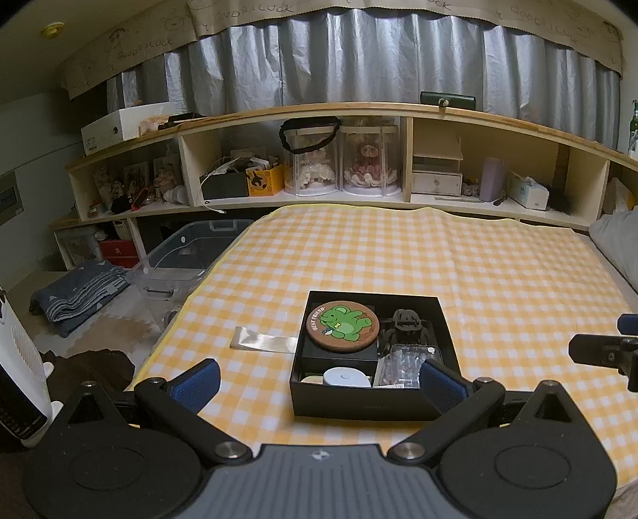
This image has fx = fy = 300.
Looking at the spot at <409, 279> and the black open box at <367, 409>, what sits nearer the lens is the black open box at <367, 409>.
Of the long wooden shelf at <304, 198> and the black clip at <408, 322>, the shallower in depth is the black clip.
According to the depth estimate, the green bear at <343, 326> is 39cm from the camera.
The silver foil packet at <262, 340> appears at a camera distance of 44cm.
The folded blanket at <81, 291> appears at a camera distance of 89cm.
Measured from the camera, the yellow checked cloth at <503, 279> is 56cm away.
